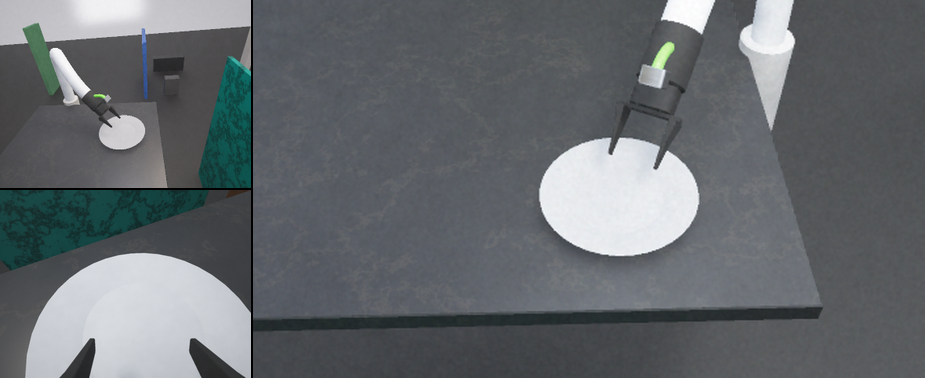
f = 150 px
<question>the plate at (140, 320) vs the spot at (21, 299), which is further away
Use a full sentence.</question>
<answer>Between the spot at (21, 299) and the plate at (140, 320), the one that lies farther from the camera is the spot at (21, 299).</answer>
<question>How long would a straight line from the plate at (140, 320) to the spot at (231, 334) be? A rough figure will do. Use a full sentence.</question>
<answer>The 3D distance between the plate at (140, 320) and the spot at (231, 334) comes to 9 cm.</answer>
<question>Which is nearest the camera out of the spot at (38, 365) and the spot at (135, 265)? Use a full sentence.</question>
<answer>Checking the spot at (38, 365) against the spot at (135, 265), the one with less depth is the spot at (38, 365).</answer>
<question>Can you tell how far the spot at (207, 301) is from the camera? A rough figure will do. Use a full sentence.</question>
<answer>Measured from the camera, the spot at (207, 301) is 16 cm away.</answer>
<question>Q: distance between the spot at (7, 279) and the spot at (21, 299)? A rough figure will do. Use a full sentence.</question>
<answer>The segment joining the spot at (7, 279) and the spot at (21, 299) has a length of 5 cm.</answer>
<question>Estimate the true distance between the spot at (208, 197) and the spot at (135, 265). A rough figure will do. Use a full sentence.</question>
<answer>A string stretched from the spot at (208, 197) to the spot at (135, 265) would measure 245 cm.</answer>
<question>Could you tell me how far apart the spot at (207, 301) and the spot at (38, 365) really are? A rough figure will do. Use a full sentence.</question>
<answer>The spot at (207, 301) and the spot at (38, 365) are 17 cm apart.</answer>
